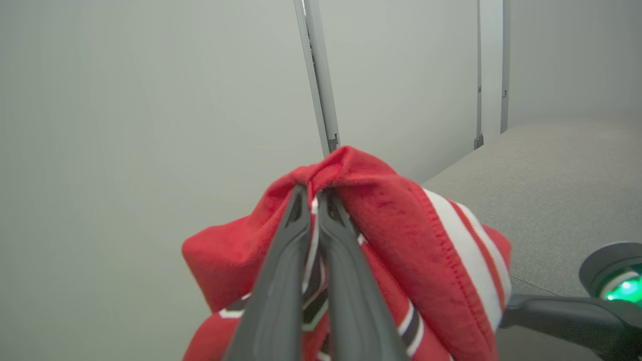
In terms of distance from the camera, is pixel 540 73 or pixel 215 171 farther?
pixel 540 73

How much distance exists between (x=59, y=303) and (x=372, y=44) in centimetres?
100.3

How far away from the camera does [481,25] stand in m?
1.16

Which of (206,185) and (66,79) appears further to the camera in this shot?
(206,185)

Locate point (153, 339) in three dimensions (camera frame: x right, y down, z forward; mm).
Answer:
(-376, 375, 528)

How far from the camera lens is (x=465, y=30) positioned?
113.8cm

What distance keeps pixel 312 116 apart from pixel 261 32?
24.7 cm

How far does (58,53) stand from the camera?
37.3 cm

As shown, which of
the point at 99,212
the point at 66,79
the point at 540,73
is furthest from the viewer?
the point at 540,73

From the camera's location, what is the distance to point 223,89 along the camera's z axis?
0.55 metres

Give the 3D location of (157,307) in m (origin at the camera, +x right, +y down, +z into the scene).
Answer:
(-0.361, 0.299, 0.526)

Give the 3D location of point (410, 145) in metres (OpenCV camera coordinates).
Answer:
(0.374, -0.114, 1.031)

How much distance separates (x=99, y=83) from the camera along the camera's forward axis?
413 mm

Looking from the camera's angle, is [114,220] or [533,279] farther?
[114,220]

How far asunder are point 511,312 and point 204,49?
0.61 meters

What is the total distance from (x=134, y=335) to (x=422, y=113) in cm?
115.7

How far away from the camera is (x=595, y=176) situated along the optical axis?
48.7cm

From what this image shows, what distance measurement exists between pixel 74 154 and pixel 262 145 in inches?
13.96

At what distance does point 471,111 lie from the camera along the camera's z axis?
132.8 centimetres

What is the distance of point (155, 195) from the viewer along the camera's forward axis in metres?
0.49

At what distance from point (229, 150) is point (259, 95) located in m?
0.15

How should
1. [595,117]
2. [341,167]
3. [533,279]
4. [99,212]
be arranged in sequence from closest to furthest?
[341,167] → [533,279] → [99,212] → [595,117]

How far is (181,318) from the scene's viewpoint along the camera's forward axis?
1.841 feet
